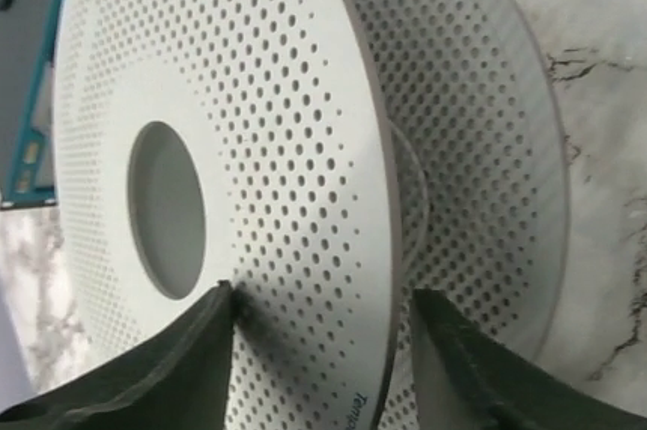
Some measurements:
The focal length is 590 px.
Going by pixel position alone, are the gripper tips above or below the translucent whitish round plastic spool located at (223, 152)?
below
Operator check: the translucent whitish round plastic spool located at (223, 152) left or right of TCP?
left
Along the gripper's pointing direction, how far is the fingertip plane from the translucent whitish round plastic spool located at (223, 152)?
approx. 2.7 cm
